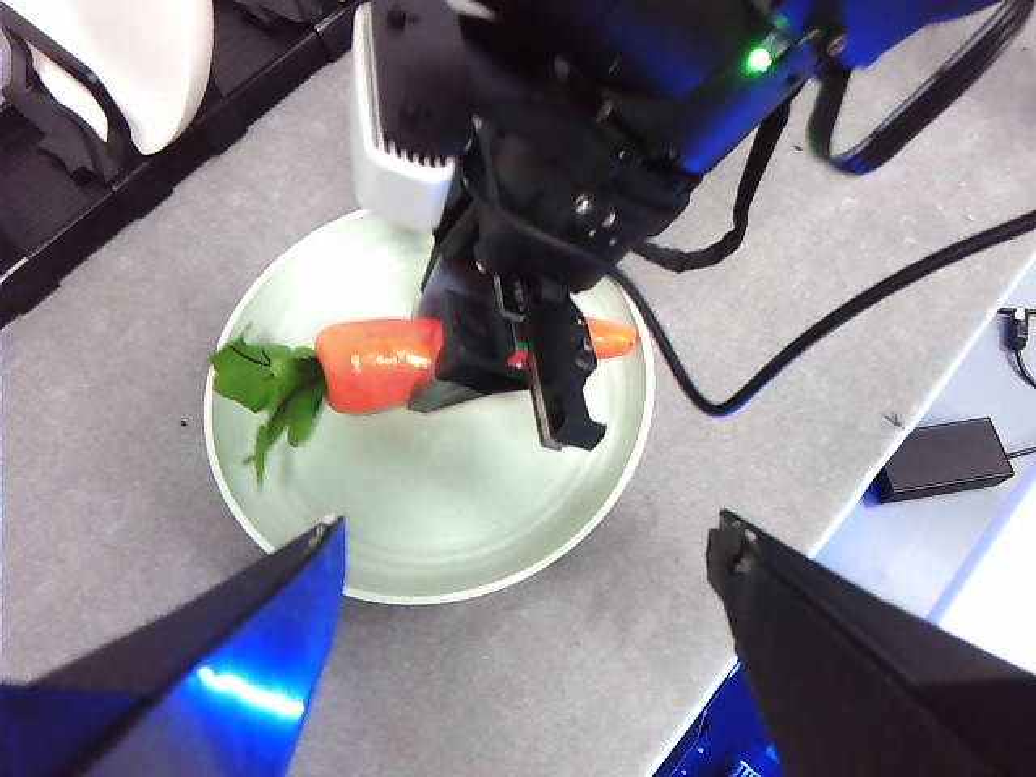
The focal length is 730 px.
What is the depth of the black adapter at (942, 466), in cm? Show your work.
Physical span ≈ 10.0 cm
Opposite edges: (935, 425), (947, 492)
Span in the image = √((947 - 935)² + (492 - 425)²) = 68 px
Depth = focal length · physical span / span in the image = 730 · 10.0 / 68 = 107.4 cm
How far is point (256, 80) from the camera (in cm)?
42.1
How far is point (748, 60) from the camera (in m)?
0.17
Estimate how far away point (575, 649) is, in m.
0.30
